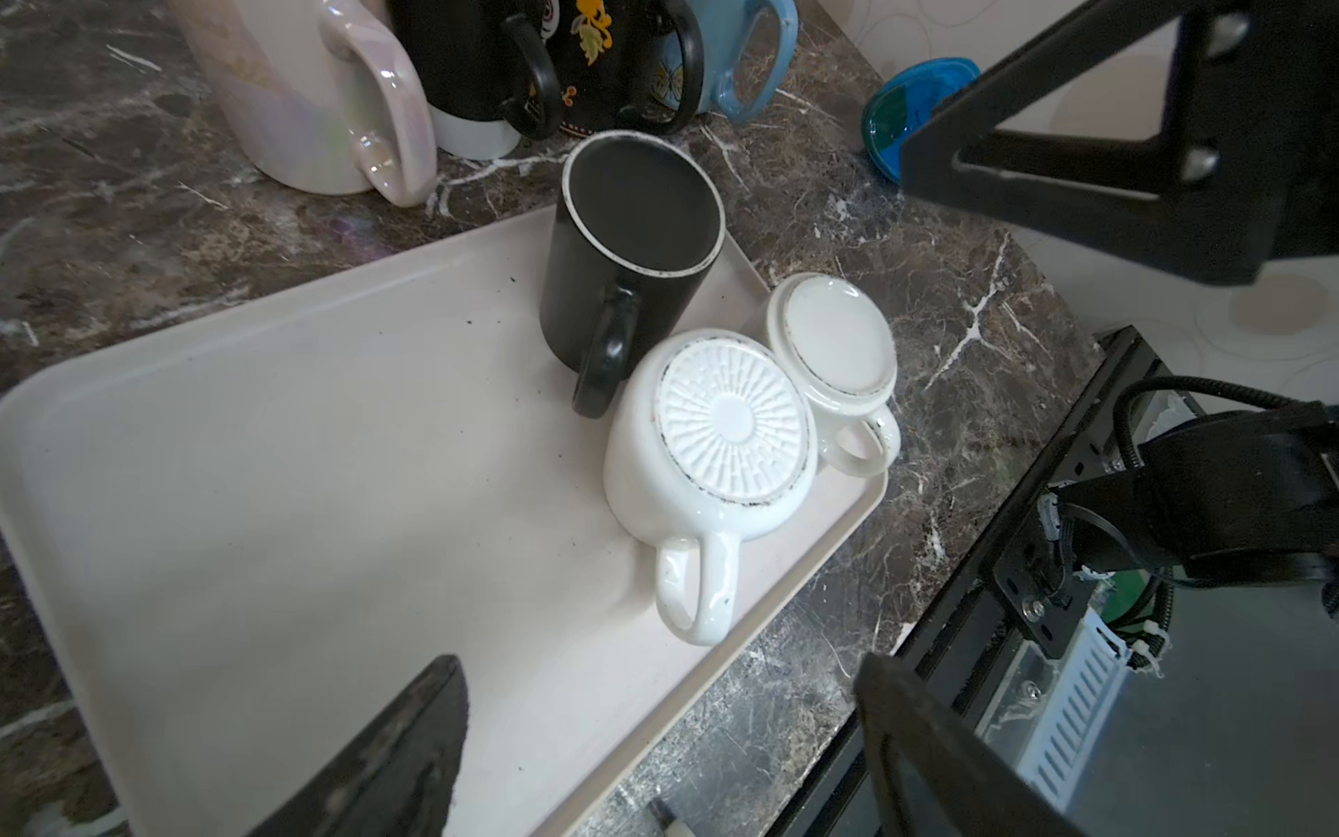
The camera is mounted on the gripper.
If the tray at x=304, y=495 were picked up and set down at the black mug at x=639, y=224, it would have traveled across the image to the right.
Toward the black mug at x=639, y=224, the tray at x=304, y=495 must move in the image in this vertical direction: up.
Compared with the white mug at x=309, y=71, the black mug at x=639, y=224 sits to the right in the photo.
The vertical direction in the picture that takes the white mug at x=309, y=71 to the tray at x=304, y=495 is down.
